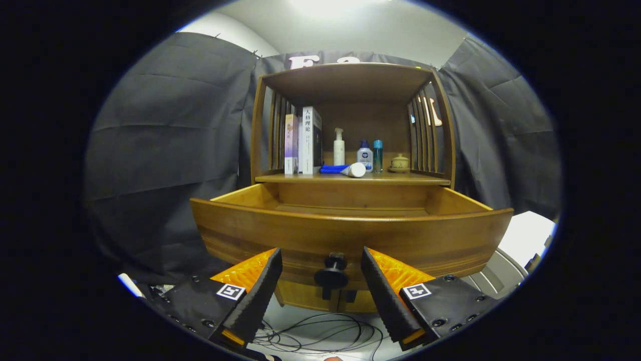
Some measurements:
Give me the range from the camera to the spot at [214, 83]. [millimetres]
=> ~639 mm
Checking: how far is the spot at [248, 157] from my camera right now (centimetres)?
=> ~88.6 cm
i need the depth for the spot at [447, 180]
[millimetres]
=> ~329 mm
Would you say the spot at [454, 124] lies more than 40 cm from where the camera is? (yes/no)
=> yes
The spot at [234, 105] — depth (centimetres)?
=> ~82.4 cm
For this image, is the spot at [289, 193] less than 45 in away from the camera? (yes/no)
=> yes
